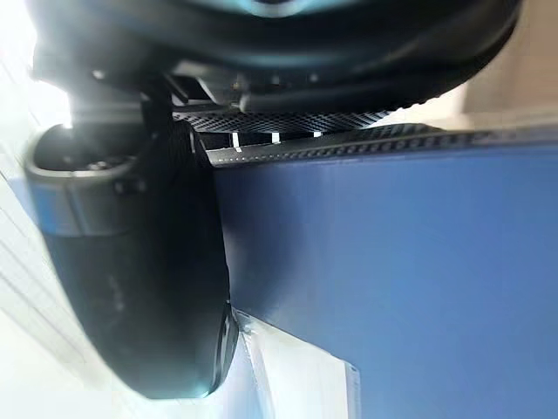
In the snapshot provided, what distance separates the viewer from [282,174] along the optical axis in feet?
0.209

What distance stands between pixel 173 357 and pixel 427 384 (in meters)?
0.068

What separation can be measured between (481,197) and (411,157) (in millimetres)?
14

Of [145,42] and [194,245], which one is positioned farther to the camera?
[194,245]

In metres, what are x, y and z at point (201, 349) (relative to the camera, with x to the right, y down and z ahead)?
(-0.023, 0.038, 0.073)

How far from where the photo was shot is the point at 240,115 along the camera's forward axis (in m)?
0.064

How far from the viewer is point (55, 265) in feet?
0.169

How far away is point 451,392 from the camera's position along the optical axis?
0.067 meters

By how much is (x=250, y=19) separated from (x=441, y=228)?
5.1 centimetres

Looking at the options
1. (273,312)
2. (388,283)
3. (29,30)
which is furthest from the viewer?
(273,312)

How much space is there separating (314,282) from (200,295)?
31 mm

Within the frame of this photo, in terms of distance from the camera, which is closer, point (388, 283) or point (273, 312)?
point (388, 283)

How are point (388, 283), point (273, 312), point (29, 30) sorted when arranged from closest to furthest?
point (29, 30) < point (388, 283) < point (273, 312)

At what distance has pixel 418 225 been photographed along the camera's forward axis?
2.14 inches

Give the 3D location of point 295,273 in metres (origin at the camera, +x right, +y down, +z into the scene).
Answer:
(0.003, 0.018, 0.075)

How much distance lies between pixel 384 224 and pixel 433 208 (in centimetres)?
1.0

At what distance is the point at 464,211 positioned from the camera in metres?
0.050

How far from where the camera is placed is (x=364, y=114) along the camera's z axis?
65mm

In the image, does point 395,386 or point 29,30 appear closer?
point 29,30

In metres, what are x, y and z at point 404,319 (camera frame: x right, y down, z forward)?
(0.030, 0.027, 0.065)

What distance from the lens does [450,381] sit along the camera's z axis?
0.066 meters

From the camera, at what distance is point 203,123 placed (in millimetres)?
68

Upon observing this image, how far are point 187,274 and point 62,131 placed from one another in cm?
3.8
